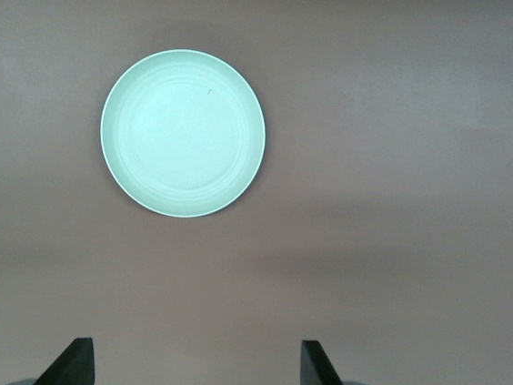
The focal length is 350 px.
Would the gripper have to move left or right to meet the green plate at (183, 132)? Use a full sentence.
In the photo, the green plate at (183, 132) is found to the left of the gripper.
